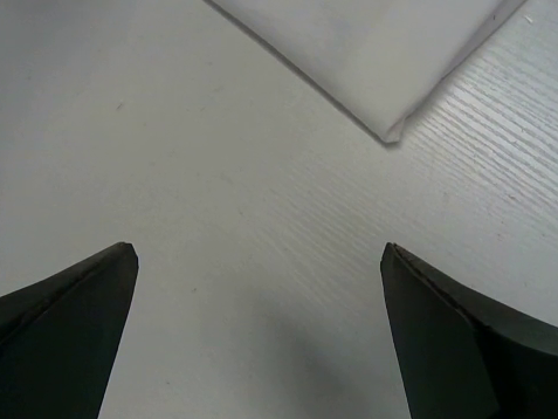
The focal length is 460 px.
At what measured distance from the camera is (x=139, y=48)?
12.84 inches

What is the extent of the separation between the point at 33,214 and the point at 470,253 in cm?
32.1

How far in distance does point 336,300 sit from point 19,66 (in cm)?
31.3

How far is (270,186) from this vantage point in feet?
0.955

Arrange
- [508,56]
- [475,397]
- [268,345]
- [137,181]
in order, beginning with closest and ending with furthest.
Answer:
[475,397], [508,56], [268,345], [137,181]

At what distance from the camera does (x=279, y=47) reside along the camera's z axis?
28.8cm

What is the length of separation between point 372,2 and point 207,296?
21.1 centimetres

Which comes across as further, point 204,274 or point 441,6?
point 204,274

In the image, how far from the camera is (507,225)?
24.3cm

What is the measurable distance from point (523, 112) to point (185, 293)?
0.765 ft

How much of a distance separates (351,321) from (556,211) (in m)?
0.126

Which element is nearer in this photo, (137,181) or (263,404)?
(263,404)

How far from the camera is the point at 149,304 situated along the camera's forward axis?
32.4 centimetres

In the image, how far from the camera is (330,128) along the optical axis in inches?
10.91

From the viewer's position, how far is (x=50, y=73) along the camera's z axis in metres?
0.356

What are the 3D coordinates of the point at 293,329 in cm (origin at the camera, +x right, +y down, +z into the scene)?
(0.9, 7.4, 28.6)

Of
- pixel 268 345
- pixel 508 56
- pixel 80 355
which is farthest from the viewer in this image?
pixel 268 345

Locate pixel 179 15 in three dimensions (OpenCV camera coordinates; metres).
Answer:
(-0.069, -0.134, 0.314)

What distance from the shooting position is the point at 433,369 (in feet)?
0.337

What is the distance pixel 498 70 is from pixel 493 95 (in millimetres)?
13

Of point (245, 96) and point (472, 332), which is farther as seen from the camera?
point (245, 96)

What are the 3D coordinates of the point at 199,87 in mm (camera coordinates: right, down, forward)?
(-54, -83, 309)

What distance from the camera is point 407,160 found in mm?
261
